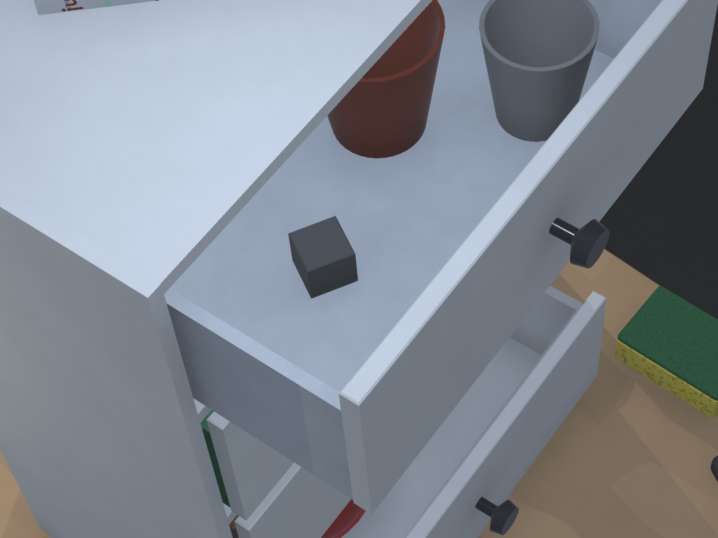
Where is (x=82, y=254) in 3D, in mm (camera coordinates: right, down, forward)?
(-138, -7, 842)

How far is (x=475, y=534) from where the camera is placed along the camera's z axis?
1.31m

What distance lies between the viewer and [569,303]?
1.32 meters

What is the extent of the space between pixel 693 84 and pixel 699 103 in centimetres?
169.7

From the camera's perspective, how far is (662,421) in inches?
54.53

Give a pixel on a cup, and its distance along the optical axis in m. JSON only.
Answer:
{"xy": [537, 44], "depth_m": 1.030}

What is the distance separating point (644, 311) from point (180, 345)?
604 millimetres

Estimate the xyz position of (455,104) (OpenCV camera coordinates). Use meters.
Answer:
(0.060, -0.102, 1.050)

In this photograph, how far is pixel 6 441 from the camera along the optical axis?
1.22 meters

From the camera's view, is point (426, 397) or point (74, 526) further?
point (74, 526)

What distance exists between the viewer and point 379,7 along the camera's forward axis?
3.027 ft

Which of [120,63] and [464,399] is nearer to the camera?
[120,63]

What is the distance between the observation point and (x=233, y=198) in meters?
0.86

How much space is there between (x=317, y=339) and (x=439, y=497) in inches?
11.54

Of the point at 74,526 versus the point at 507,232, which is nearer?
the point at 507,232

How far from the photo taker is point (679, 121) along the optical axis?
266.1 cm

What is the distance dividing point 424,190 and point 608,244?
1.56 metres

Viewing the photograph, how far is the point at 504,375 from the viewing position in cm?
140.3
